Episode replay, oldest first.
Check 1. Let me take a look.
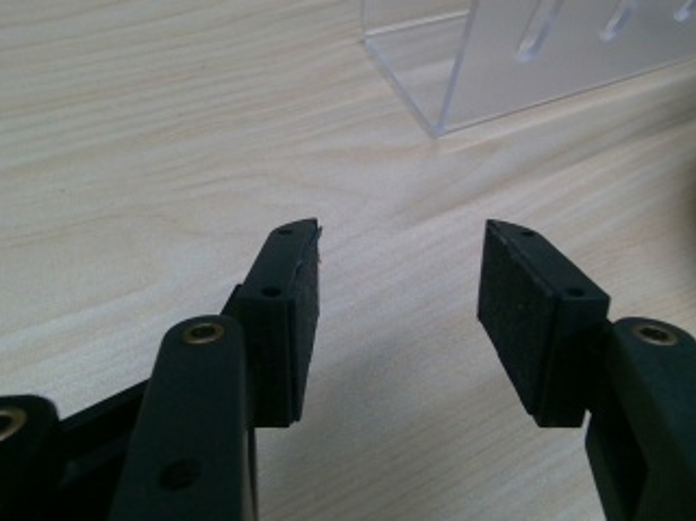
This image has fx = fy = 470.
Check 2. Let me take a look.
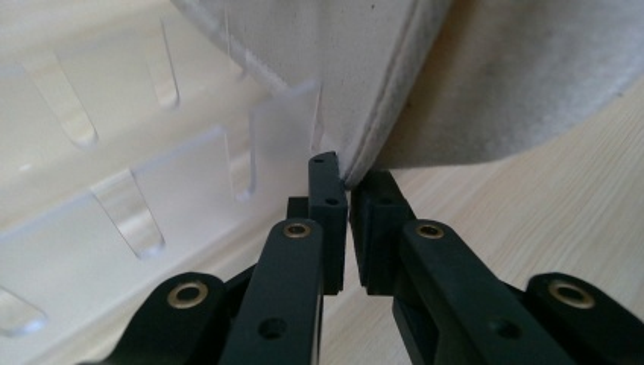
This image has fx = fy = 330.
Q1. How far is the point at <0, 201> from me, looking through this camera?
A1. about 15.4 cm

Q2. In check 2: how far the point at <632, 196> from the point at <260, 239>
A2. about 21.1 cm

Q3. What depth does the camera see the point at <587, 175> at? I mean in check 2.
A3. about 19.5 cm

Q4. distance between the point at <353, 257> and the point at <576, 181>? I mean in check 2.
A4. about 14.5 cm

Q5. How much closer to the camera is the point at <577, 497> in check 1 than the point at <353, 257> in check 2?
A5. 3.7 cm

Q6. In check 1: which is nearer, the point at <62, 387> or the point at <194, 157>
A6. the point at <62, 387>

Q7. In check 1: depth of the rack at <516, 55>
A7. about 15.5 cm

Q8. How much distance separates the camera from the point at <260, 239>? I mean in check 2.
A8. about 15.6 cm

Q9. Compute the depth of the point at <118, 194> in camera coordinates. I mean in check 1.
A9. about 15.3 cm

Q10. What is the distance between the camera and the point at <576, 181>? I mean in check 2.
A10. about 19.1 cm

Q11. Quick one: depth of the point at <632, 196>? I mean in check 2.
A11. about 18.9 cm

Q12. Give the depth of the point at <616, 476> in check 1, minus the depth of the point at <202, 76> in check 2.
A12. -13.4 cm

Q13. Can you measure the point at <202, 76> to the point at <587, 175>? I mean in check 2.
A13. about 23.9 cm

